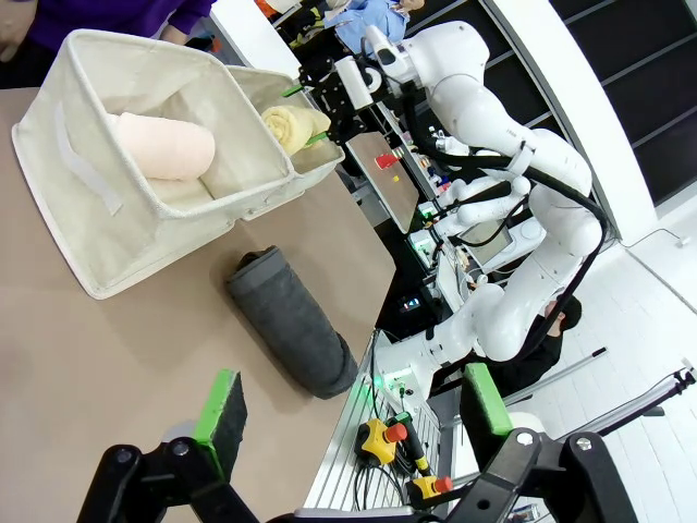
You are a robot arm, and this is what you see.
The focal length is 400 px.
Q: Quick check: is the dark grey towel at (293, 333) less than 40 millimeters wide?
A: no
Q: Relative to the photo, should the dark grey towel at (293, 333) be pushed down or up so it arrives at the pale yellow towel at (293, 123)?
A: up
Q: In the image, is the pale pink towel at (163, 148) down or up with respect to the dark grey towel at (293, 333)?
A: up
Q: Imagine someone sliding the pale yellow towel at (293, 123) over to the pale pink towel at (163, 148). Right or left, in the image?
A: left
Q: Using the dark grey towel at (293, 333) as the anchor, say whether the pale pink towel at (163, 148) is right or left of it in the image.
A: left
